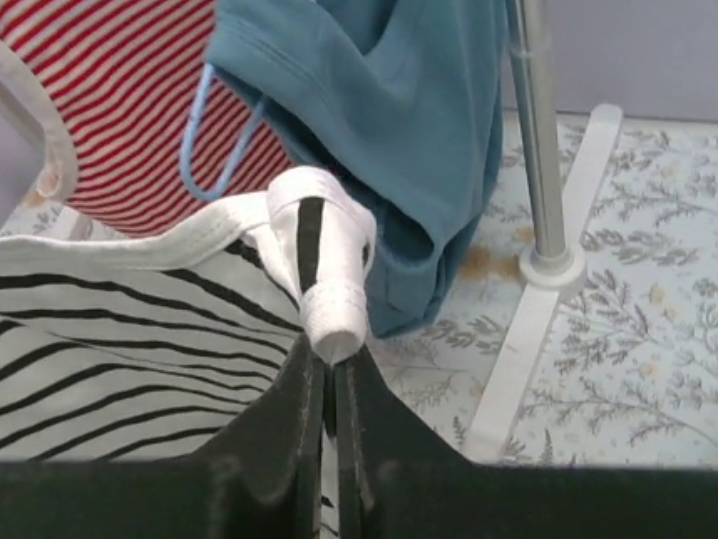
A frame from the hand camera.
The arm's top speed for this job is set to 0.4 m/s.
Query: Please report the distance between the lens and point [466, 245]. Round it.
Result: About 62 centimetres from the camera.
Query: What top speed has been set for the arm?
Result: 0.4 m/s
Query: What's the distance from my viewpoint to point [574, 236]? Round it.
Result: 60 centimetres or so.
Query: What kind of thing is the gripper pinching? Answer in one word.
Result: Fabric
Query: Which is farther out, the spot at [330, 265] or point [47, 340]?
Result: Point [47, 340] is deeper.
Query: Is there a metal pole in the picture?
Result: Yes, a shiny metal pole stands upright in a white base.
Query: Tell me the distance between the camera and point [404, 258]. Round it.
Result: Roughly 42 centimetres from the viewpoint.
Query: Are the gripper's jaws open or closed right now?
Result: Closed at the tips
